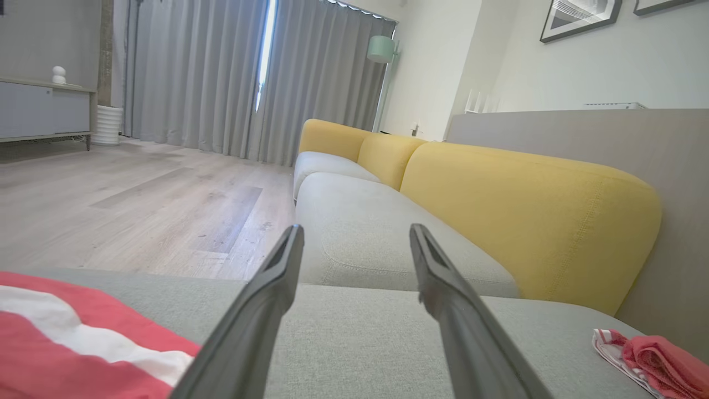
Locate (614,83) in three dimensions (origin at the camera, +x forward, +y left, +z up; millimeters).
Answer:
(1115, -1122, 553)

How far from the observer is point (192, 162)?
2.549 meters

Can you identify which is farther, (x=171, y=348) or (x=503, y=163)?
(x=503, y=163)

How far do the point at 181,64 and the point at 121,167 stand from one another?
1.704m

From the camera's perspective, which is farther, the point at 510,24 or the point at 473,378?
the point at 510,24

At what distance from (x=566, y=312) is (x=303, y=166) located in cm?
164.8

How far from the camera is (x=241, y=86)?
3.167m

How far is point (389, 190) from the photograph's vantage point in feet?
4.690

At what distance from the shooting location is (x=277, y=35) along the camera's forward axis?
3096mm

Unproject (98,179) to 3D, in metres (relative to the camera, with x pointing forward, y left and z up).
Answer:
(1.617, 1.580, 0.201)

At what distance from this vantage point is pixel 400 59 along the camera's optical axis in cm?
301.6

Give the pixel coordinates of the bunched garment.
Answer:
(653,354)

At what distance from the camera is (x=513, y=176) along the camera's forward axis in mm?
868

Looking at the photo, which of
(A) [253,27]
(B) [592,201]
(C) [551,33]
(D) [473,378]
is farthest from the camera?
(A) [253,27]

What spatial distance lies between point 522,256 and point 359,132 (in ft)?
7.373

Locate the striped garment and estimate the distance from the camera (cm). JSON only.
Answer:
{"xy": [83, 343], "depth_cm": 20.6}

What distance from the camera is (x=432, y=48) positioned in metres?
2.252

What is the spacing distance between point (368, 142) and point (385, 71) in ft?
4.852

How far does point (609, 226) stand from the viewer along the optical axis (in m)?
0.639
